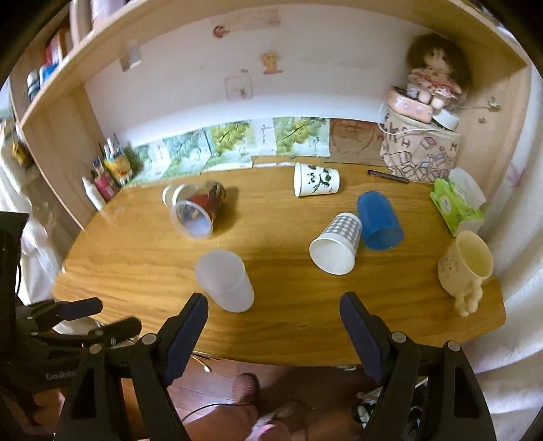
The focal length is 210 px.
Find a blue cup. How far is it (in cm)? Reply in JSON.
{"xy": [378, 221], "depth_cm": 31.1}
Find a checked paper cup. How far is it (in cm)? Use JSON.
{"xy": [336, 244], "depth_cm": 29.0}
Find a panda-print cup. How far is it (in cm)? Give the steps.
Position in the image: (316, 179)
Endpoints: (316, 166), (316, 195)
Span in pixels = 195 - 166 = 29 px
Actual span ≈ 5.9 cm
Depth = focal length × actual span / span in pixels = 210 × 5.9 / 29 = 42.7 cm
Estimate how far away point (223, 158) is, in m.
0.59
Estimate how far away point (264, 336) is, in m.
0.28
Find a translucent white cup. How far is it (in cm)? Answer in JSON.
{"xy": [225, 280], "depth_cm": 23.6}
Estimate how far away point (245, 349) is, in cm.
26.5
